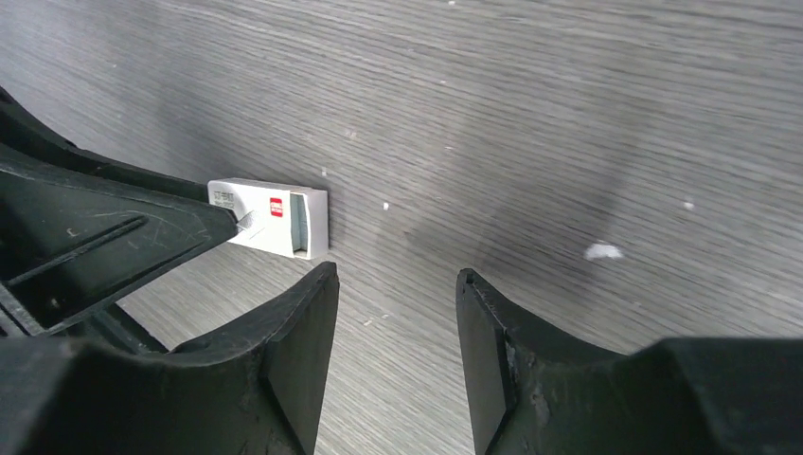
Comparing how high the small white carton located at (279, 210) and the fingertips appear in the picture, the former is higher.
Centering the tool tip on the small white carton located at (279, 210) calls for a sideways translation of 5.2 centimeters left.
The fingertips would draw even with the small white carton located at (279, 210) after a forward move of 3.9 centimeters.
